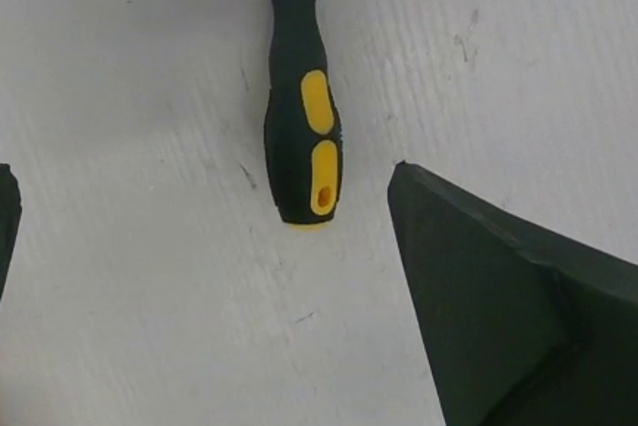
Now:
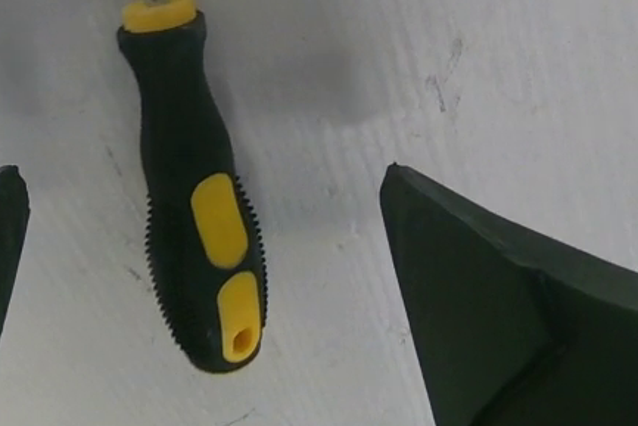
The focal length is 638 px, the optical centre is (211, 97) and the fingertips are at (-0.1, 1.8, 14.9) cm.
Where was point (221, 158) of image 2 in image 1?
[321, 62]
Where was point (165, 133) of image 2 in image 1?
[289, 39]
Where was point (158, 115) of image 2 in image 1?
[286, 27]
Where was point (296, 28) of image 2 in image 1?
out of view
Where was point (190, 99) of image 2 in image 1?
[305, 21]
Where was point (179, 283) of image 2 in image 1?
[286, 144]
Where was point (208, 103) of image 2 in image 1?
[315, 27]
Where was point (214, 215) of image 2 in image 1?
[314, 97]
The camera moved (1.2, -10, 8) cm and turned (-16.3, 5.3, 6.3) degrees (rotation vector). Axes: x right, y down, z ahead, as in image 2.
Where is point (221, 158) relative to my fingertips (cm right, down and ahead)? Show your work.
Match in image 1: (321, 62)
Lens distortion: small
Without the rotation = (321, 62) rotated by (16.3, -5.3, -6.3) degrees = (250, -136)
Disparity in y = -136 − 158 = -294 px
Pixels from centre = -136 − 97 = -233 px
Depth = (focal length × move down − pixels from centre × move ahead) / disparity = (638 × (-10) − (-233) × 8) / (-294) = (-6380 − (-1864)) / (-294) = -4516 / (-294) = 15.4 cm
Right of the camera = (x − centre x) × depth / focal length = (221 − 211) × 15.4 / 638 = 0.2 cm
Down from the camera = (y − centre y) × depth / focal length = (158 − 97) × 15.4 / 638 = 1.5 cm
Offset = (right, down, depth) − fingertips = (0.2, 1.5, 15.4) − (-0.1, 1.8, 14.9) = (0.3, -0.3, 0.5) cm
Is that point where the fingertips would close? maybe
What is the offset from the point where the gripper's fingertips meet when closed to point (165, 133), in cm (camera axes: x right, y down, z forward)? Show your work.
Match in image 1: (289, 39)
Lens distortion: small
Without the rotation = (289, 39) rotated by (16.3, -5.3, -6.3) degrees = (215, -159)
Disparity in y = -159 − 133 = -292 px
Pixels from centre = -159 − 97 = -256 px
Depth = (focal length × move down − pixels from centre × move ahead) / disparity = (638 × (-10) − (-256) × 8) / (-292) = (-6380 − (-2048)) / (-292) = -4332 / (-292) = 14.8 cm
Right of the camera = (x − centre x) × depth / focal length = (165 − 211) × 14.8 / 638 = -1.1 cm
Down from the camera = (y − centre y) × depth / focal length = (133 − 97) × 14.8 / 638 = 0.8 cm
Offset = (right, down, depth) − fingertips = (-1.1, 0.8, 14.8) − (-0.1, 1.8, 14.9) = (-1.0, -1.0, -0.1) cm
Is that point where the fingertips would close? maybe
